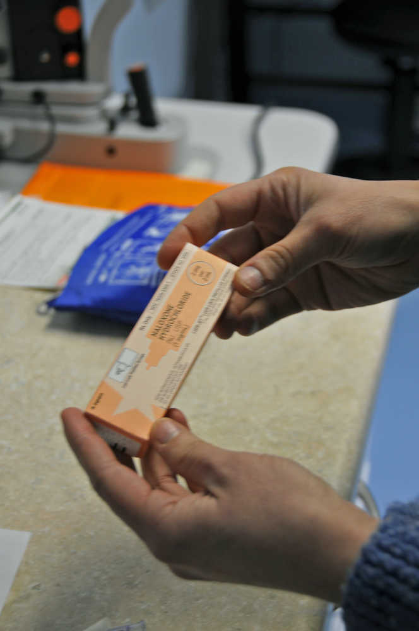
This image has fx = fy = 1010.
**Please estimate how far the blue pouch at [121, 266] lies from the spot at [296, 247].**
Approx. 22.9cm.

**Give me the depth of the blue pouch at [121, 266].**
Approx. 101.0cm.

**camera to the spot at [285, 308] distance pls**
Approx. 96.3cm.

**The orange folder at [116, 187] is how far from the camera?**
Approx. 122.1cm.

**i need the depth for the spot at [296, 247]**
Approx. 84.8cm.

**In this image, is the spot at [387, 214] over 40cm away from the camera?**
Yes.

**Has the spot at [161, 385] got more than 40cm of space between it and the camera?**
Yes.

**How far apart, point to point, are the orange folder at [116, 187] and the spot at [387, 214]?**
Approx. 44.0cm.

